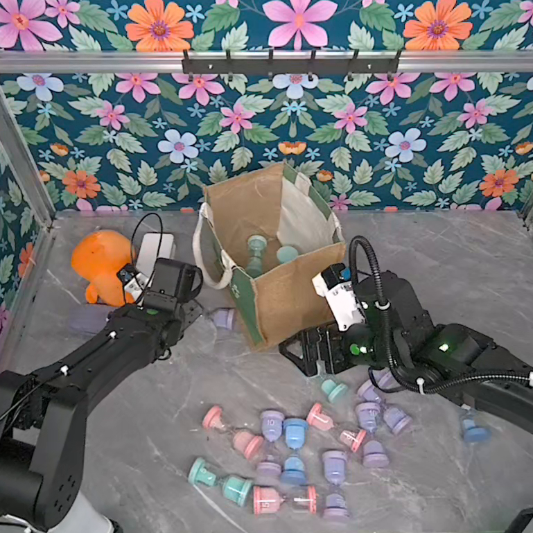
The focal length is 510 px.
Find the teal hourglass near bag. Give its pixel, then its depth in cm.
(256, 242), 112.3 cm
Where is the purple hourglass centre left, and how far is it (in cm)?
(272, 420), 87.1 cm
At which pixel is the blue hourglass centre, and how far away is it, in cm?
(294, 429), 87.7 cm
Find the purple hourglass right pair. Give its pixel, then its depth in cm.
(396, 420), 87.7 cm
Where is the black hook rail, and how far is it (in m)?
(374, 66), 0.935 m
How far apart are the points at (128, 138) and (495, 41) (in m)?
0.75
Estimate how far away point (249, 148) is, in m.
1.13
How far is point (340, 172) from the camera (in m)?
1.18
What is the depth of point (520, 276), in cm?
112.0
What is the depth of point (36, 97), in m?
1.02
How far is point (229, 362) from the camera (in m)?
0.97
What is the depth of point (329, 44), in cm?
94.1
